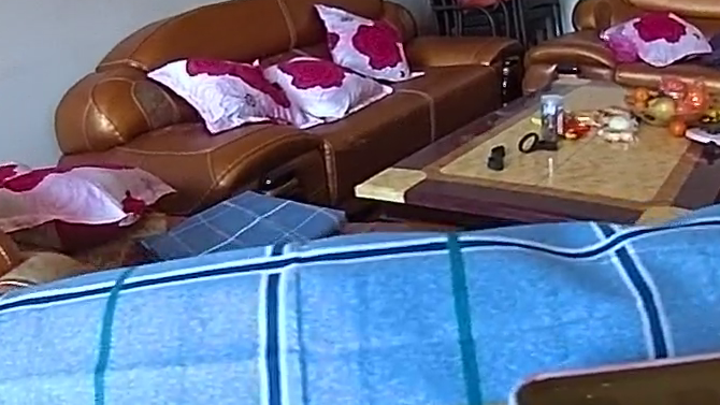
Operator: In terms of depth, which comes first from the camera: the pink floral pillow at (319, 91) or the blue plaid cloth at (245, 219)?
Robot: the blue plaid cloth
